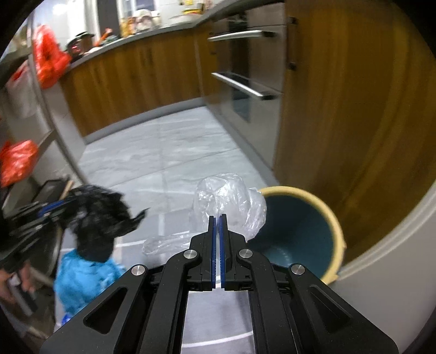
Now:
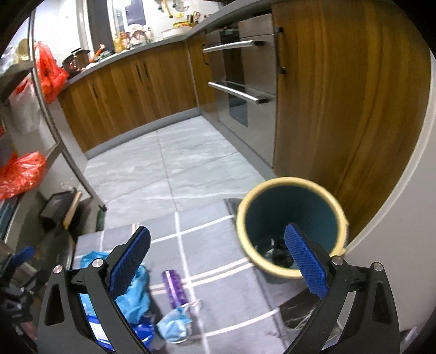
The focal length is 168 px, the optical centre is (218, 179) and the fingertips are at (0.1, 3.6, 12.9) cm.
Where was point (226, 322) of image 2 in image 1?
[202, 337]
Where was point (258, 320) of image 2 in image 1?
[233, 340]
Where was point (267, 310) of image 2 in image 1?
[244, 331]
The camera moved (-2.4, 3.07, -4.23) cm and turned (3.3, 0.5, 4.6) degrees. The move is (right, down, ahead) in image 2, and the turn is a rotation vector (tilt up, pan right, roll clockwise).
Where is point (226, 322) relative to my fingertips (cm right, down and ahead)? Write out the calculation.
Match in image 1: (202, 337)
Lens distortion: too large to triangulate
Estimated depth ≈ 22.2 cm
Right of the camera ≈ 1.4 cm
Down from the camera ≈ 26.0 cm
Offset = (right, down, depth) − fingertips = (1.4, 26.0, 22.2) − (0.1, 3.6, 12.9) = (1.3, 22.4, 9.3) cm
Would the fingertips close on that exact spot? no
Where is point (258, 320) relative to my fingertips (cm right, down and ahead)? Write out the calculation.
Match in image 1: (233, 340)
Lens distortion: too large to triangulate
Estimated depth ≈ 21.5 cm
Right of the camera ≈ 7.1 cm
Down from the camera ≈ 25.3 cm
Offset = (right, down, depth) − fingertips = (7.1, 25.3, 21.5) − (0.1, 3.6, 12.9) = (7.0, 21.7, 8.6) cm
Would the fingertips close on that exact spot? no
